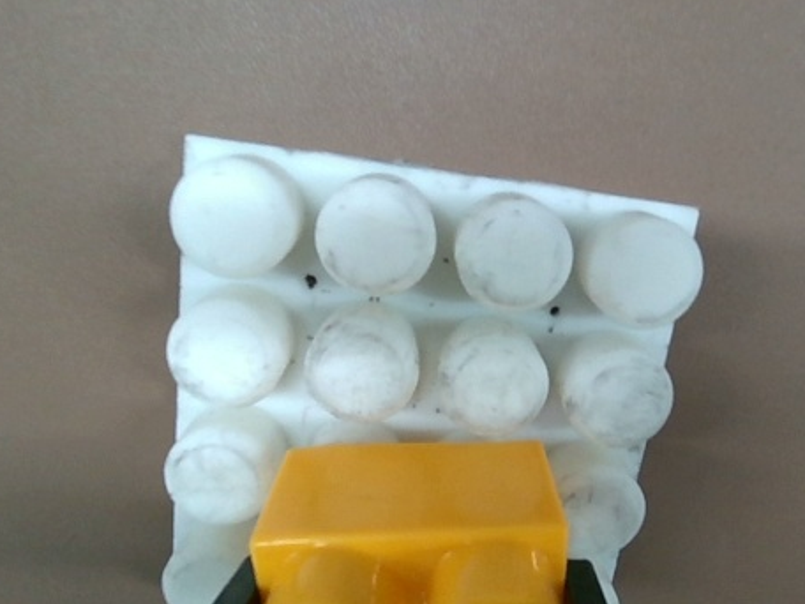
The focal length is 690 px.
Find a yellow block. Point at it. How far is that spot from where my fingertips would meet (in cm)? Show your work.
Where the fingertips would meet: pixel (417, 589), depth ≈ 16.4 cm
Yellow block: pixel (394, 551), depth ≈ 13.2 cm
Ahead = object depth − fingertip depth = 13.2 − 16.4 = -3.2 cm
Right of the fingertips ≈ -0.2 cm
Down from the fingertips ≈ -2.0 cm
Straight-line distance = √(ahead² + right² + down²) = √((-3.2)² + (-0.2)² + (-2.0)²) = 3.8 cm
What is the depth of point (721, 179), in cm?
17.9
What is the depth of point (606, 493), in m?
0.173
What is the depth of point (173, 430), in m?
0.187
